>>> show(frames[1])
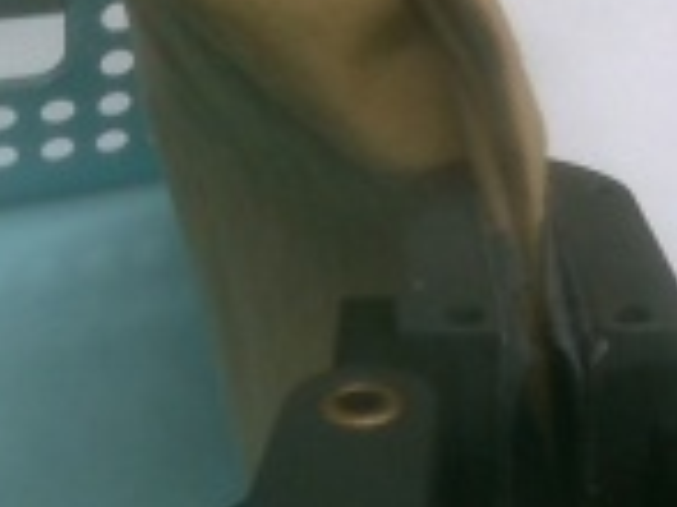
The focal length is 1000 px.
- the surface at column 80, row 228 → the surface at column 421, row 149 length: 20.1 centimeters
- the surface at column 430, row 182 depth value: 10.7 centimeters
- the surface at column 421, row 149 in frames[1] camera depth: 11.0 centimeters
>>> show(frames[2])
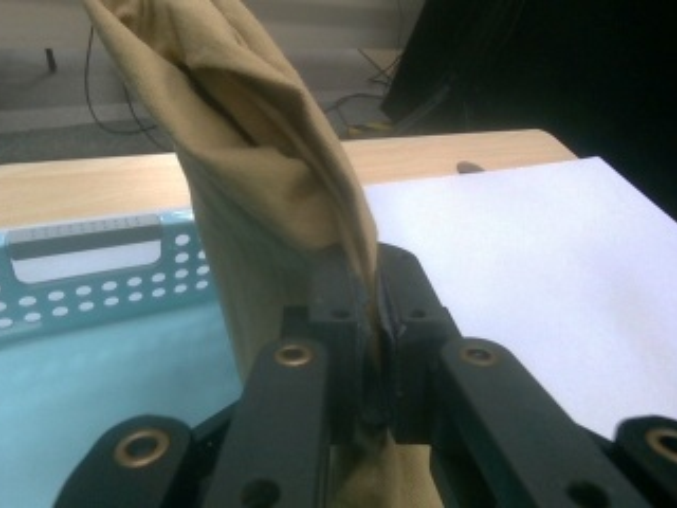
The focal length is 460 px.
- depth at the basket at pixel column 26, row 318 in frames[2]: 26.6 centimeters
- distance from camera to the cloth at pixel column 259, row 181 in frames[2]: 10.4 centimeters
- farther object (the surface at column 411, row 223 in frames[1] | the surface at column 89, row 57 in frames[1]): the surface at column 89, row 57 in frames[1]
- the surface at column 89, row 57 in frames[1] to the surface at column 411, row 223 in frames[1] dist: 18.4 centimeters
